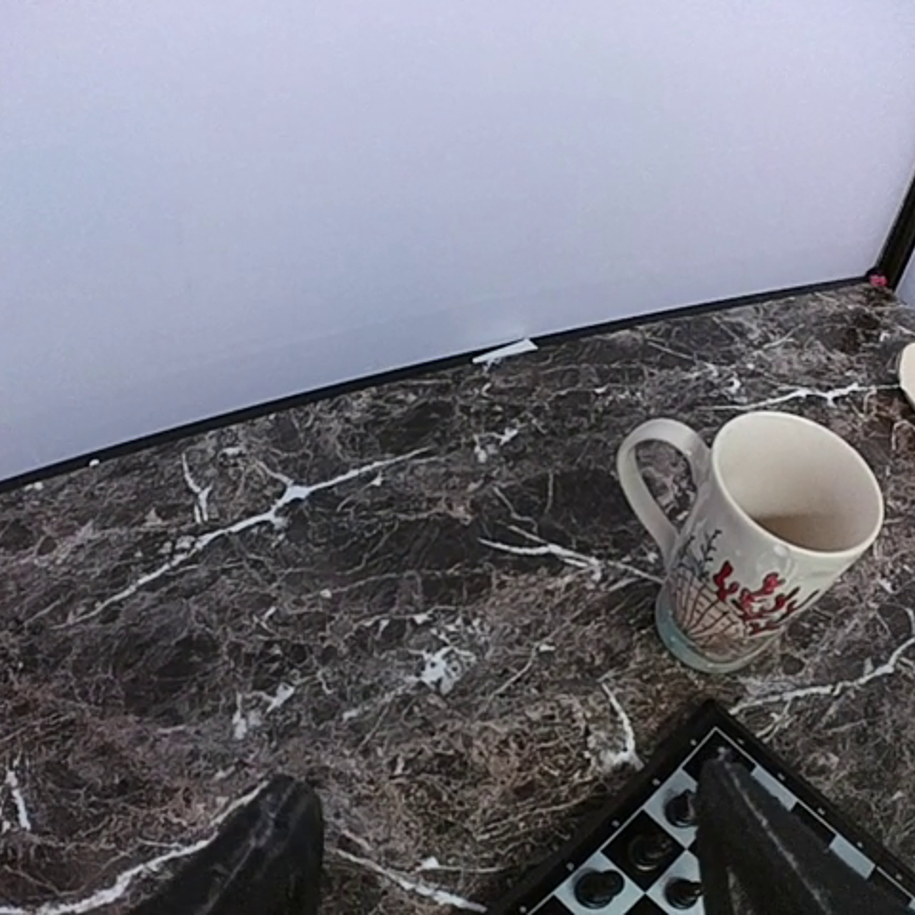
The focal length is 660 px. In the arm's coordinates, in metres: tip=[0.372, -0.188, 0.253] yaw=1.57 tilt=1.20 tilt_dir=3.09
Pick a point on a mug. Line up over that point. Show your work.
Mug: at (788, 504)
Where the gripper would land: below the picture
Gap right in the picture ≈ 0.171 m
Gap up in the picture ≈ 0.188 m
Picture right, in the arm's axes = (cos(yaw), sin(yaw)) = (cos(1.57), sin(1.57)) = (0.001, 1.000)
Picture up, in the arm's axes = (-sin(yaw), cos(yaw)) = (-1.000, 0.001)
Move = gap right · picture right + gap up · picture up = 0.171 · (0.001, 1.000) + 0.188 · (-1.000, 0.001) = (-0.188, 0.171) m
Target = tip + move = (0.372, -0.188) + (-0.188, 0.171) = (0.184, -0.017) m
Length of the move = √((-0.188)² + 0.171²) = 0.254 m
Lined up to begin with (within 0.02 m)? 0.254 ≥ 0.02, so no
